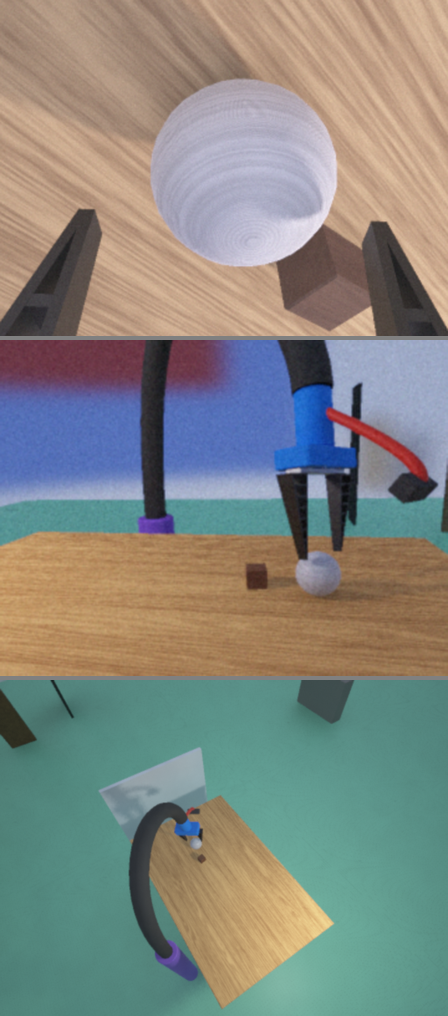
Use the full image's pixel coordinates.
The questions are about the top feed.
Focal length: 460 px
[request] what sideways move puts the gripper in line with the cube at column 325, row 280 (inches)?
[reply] right: 1.4 inches
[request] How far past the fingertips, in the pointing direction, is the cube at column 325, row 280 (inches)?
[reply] ~0.8 inches
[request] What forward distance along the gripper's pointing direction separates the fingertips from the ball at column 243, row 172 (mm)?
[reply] ~5 millimetres
